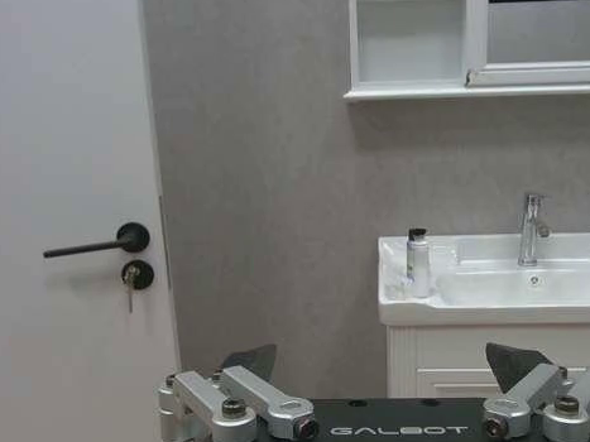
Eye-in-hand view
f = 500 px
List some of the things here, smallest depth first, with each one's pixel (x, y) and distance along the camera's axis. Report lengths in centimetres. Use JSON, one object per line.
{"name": "black door handle", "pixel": [133, 236], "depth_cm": 85.2}
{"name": "metal key", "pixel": [130, 274], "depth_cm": 86.4}
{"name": "white bottle", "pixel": [418, 272], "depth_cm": 104.8}
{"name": "silver faucet", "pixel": [532, 226], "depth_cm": 125.1}

